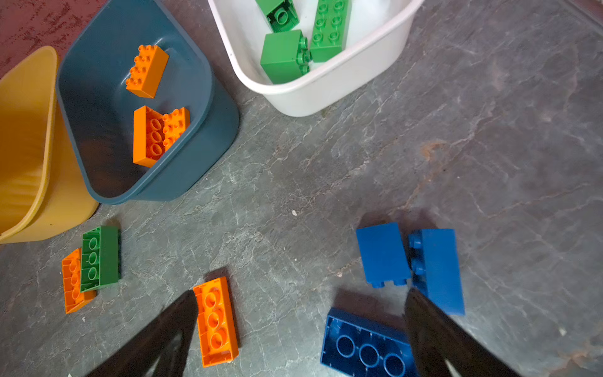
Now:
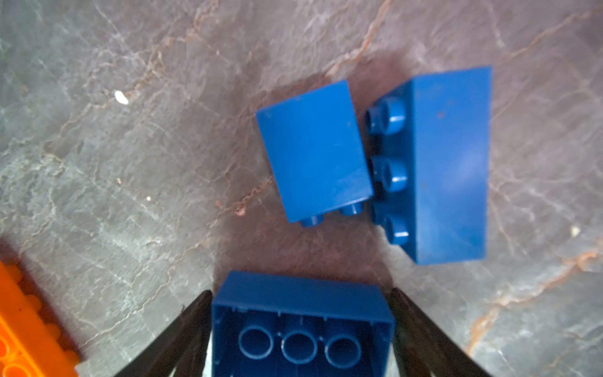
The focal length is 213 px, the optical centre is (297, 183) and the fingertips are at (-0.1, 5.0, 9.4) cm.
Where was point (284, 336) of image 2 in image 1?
[361, 346]
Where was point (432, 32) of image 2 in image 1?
[442, 202]
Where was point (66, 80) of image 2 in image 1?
[274, 203]
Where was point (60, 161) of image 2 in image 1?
[262, 235]
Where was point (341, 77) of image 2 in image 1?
[395, 216]
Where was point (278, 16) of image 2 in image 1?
[367, 189]
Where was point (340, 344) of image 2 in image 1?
[392, 360]
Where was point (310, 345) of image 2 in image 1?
[375, 355]
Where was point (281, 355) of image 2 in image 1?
[359, 359]
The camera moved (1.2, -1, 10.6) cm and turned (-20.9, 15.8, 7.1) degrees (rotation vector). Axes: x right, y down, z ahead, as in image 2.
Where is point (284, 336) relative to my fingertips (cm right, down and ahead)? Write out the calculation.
In image 1: (361, 346)
Lens distortion: small
Corrected for the turn = (361, 346) rotated by (20.9, -15.8, -7.1) degrees = (306, 238)
Shift in y = 238 − 336 = -98 px
Pixels from centre = 238 − 183 = 55 px
Depth = (focal length × move down − pixels from centre × move ahead) / shift = (213 × (-1) − 55 × 10.6) / (-98) = (-213 − 583) / (-98) = -796 / (-98) = 8.1 cm
Right of the camera ≈ -0.5 cm
Down from the camera ≈ 5.5 cm
From the fingertips = (right, down, depth) − fingertips = (-0.5, 5.5, 8.1) − (-0.1, 5.0, 9.4) = (-0.4, 0.5, -1.3) cm
Would the fingertips close on that exact spot? yes
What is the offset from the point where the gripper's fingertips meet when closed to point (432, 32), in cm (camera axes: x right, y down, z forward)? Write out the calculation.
In image 1: (442, 202)
Lens distortion: small, but non-square pixels can throw off triangulation
Estimated depth ≈ 7.9 cm
Right of the camera ≈ 5.0 cm
Down from the camera ≈ -5.2 cm
From the fingertips = (right, down, depth) − fingertips = (5.0, -5.2, 7.9) − (-0.1, 5.0, 9.4) = (5.1, -10.2, -1.5) cm
Would the fingertips close on that exact spot? no
